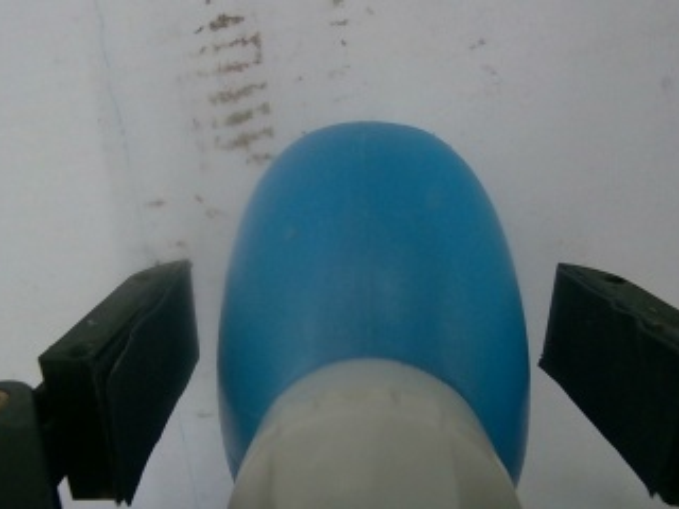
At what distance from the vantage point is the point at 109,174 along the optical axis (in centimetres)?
23.3

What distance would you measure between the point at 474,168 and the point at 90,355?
195 millimetres

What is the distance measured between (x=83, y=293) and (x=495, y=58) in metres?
0.241

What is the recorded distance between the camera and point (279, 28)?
216 mm

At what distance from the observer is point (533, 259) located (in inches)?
9.02

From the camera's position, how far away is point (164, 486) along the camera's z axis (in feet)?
0.858

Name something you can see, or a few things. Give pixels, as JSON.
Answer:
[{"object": "bottle", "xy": [374, 285]}]

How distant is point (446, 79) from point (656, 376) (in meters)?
0.176

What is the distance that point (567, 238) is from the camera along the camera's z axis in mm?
227

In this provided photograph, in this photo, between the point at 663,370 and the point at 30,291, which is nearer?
the point at 663,370

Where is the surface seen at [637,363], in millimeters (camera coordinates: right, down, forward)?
(49, 18, 77)

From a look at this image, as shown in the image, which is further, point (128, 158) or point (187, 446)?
point (187, 446)

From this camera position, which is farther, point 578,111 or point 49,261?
point 49,261

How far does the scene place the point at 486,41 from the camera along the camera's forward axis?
21.3cm

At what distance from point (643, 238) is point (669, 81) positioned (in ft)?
0.237

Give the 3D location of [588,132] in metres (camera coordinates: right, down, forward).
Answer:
(0.116, -0.057, 0.218)

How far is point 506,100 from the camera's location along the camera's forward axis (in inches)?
8.54

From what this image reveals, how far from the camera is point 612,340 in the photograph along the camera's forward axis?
83 millimetres
